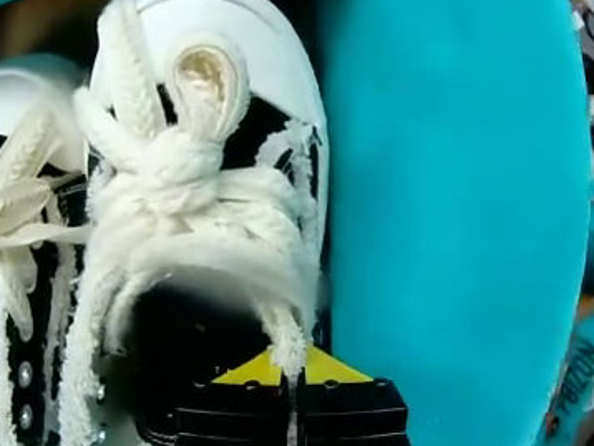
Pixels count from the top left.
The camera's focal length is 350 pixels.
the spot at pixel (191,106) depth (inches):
3.5
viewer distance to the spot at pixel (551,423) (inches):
33.1
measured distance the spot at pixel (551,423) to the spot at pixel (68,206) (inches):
55.8
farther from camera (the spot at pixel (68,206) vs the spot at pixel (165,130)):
spot at pixel (68,206)
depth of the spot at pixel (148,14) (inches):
3.5
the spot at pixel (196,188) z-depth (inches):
3.6
